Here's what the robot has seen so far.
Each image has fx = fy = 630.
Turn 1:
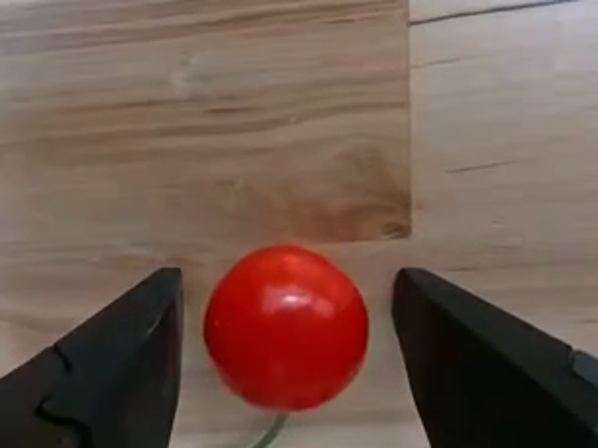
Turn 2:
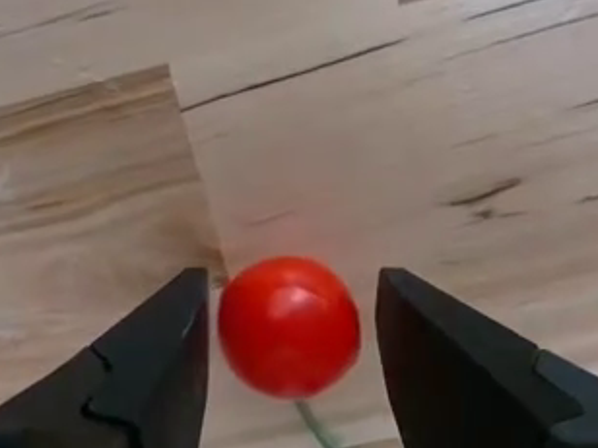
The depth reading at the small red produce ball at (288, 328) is eleven centimetres.
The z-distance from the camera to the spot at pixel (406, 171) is twelve centimetres.
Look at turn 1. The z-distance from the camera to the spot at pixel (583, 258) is eleven centimetres.
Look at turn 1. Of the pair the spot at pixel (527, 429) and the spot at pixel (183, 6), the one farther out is the spot at pixel (183, 6).
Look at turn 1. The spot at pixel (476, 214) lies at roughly eleven centimetres from the camera.
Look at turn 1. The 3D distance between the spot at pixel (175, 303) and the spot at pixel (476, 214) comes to five centimetres.
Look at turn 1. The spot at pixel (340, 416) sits twelve centimetres from the camera.
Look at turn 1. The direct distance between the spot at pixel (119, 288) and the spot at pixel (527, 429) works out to seven centimetres.
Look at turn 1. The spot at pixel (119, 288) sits eleven centimetres from the camera.
